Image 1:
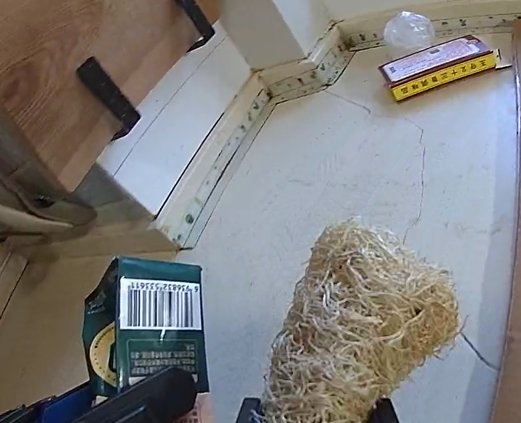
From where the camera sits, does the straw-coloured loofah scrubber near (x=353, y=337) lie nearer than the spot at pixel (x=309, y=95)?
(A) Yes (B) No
(A)

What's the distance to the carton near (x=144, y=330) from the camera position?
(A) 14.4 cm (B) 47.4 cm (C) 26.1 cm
(A)

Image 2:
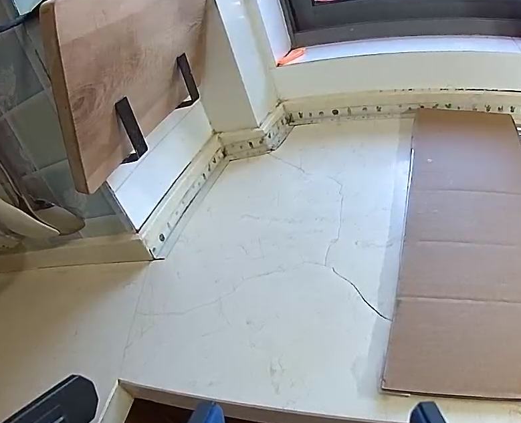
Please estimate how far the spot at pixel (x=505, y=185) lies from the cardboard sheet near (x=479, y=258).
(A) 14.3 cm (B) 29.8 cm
(A)

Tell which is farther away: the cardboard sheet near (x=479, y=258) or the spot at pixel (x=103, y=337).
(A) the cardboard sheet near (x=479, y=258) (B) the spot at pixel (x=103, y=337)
(B)

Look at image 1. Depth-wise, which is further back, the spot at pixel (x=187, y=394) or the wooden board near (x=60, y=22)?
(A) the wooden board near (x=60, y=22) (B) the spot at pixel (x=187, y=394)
(A)

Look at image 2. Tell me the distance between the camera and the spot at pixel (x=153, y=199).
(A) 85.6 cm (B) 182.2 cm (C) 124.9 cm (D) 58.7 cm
(D)

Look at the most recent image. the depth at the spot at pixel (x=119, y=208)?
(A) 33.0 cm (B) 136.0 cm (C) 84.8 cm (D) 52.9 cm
(D)

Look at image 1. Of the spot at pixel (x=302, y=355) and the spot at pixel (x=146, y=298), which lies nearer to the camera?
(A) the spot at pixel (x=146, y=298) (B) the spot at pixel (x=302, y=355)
(B)

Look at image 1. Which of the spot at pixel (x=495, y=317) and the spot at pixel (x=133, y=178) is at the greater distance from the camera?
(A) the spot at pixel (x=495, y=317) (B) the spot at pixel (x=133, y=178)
(B)

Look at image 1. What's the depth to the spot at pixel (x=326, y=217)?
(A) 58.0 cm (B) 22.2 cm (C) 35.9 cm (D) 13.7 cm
(C)

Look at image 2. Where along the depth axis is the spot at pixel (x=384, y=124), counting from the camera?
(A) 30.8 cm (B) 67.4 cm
(B)

